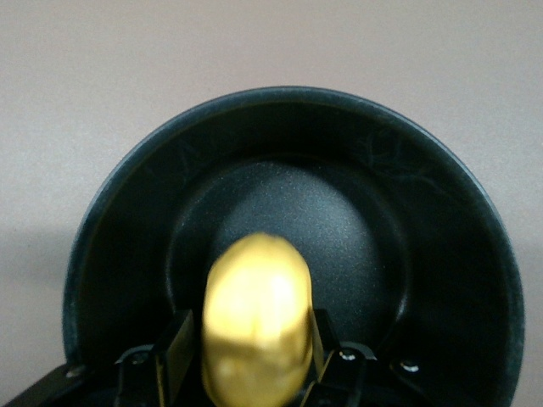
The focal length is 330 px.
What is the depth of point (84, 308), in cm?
13.6
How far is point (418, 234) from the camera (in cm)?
19.0
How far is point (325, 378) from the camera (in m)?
0.10
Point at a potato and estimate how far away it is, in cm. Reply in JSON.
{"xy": [257, 305], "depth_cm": 13.7}
